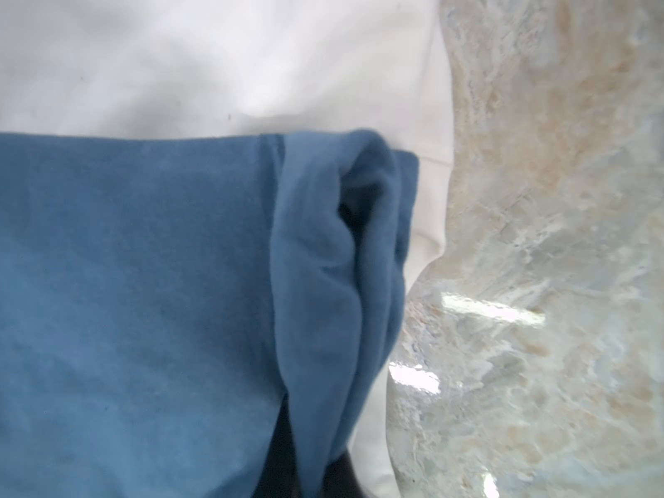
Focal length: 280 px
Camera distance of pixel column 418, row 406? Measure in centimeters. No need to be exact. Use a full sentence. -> From the lens, pixel column 418, row 406 is about 15 cm away.
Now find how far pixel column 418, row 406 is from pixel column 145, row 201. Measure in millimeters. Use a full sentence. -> The estimated distance from pixel column 418, row 406 to pixel column 145, row 201 is 156 mm.
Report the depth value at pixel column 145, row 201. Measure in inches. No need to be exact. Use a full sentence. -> From the viewpoint of this photo, pixel column 145, row 201 is 3 in away.
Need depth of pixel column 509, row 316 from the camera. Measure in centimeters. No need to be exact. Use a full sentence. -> Relative to the camera, pixel column 509, row 316 sits at a depth of 13 cm.
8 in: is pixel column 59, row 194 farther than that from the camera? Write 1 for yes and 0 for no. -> 0
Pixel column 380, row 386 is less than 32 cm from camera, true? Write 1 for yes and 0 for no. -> 1
